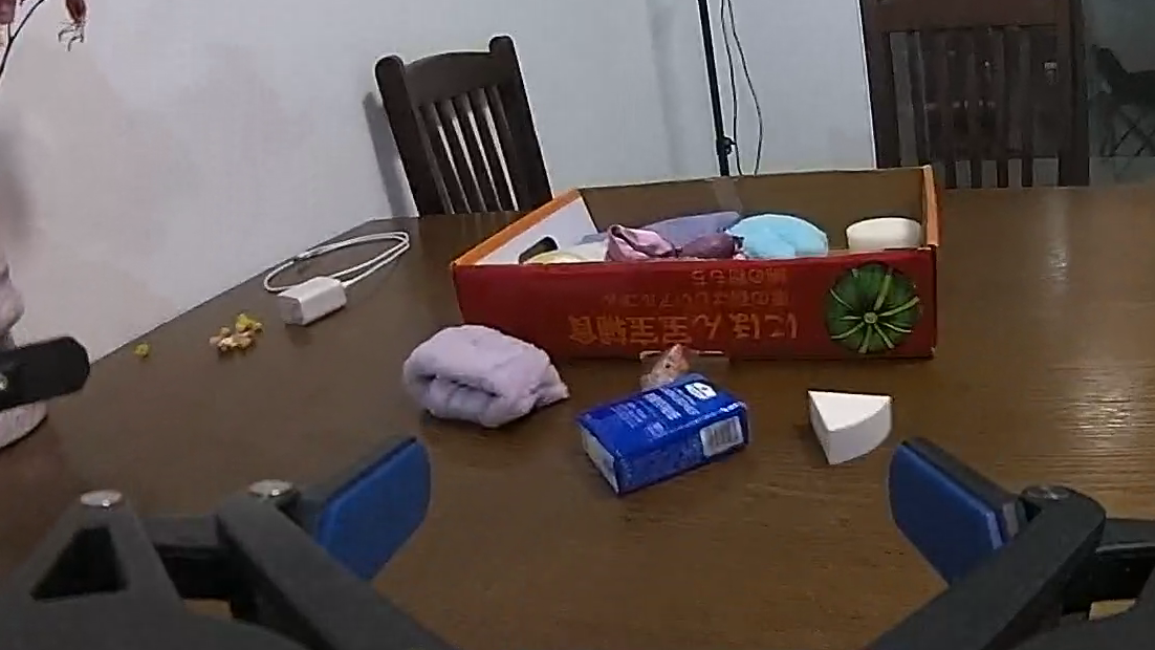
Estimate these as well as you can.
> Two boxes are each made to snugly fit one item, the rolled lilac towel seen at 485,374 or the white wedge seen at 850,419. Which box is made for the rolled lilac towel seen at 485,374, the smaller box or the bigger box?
the bigger box
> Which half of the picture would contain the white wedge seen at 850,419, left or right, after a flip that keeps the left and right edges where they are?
right
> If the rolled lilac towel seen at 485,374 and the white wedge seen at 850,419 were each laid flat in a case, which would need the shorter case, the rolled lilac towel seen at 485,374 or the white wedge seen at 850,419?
the white wedge
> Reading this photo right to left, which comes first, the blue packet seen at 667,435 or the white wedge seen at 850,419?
the white wedge
